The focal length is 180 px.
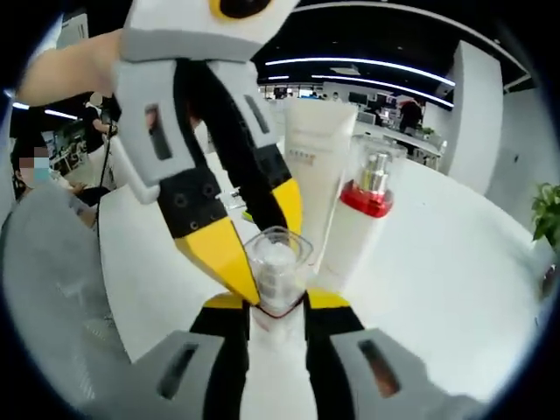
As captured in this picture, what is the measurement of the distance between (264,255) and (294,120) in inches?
4.07

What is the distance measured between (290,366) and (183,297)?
0.439 ft

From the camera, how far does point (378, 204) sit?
10.8 cm

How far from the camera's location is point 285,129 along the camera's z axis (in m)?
0.140

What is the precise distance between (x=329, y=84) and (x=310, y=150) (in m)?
6.037

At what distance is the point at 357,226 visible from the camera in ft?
0.389

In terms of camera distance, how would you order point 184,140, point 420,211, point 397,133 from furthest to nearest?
point 397,133 → point 420,211 → point 184,140

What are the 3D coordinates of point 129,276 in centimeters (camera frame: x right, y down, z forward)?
(-20.4, 9.2, 17.6)

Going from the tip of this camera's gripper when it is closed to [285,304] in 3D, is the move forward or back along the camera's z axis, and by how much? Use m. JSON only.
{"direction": "back", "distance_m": 0.037}

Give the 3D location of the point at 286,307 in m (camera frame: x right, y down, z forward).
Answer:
(0.005, 0.055, 0.092)

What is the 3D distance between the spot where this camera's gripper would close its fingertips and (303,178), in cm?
8.1

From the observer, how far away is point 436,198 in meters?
0.408

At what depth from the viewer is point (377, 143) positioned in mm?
104

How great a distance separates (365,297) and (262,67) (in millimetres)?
6182

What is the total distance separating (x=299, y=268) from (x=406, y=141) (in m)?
2.424

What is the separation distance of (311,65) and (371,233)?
5.999m

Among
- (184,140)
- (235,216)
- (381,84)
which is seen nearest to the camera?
(184,140)

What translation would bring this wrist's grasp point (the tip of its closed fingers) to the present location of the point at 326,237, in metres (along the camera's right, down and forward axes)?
(0.030, -0.031, 0.022)

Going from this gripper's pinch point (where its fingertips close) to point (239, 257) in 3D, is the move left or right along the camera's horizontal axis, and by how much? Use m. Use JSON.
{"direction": "left", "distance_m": 0.028}

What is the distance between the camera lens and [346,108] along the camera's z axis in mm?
108

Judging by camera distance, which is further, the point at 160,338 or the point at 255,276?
the point at 160,338

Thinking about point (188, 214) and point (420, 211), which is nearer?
point (188, 214)

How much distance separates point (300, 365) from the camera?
0.117 meters

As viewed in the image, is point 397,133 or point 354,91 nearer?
point 397,133

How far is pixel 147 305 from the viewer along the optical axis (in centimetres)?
14.9

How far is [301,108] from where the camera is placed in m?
0.124

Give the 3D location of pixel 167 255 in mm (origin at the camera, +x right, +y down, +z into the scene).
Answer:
(-157, 66, 220)
